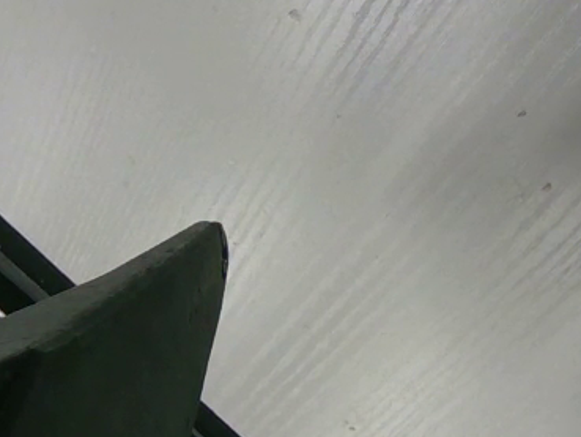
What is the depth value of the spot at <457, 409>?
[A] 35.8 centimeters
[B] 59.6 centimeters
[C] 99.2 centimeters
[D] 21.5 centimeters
D
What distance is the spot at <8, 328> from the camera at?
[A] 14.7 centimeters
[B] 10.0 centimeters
B
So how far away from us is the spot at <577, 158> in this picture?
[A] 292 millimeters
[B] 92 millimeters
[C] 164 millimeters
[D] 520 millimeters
C
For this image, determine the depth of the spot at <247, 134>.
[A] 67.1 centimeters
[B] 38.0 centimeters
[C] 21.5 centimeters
C
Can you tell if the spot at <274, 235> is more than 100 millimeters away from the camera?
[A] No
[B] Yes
B
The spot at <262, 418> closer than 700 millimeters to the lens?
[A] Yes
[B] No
A
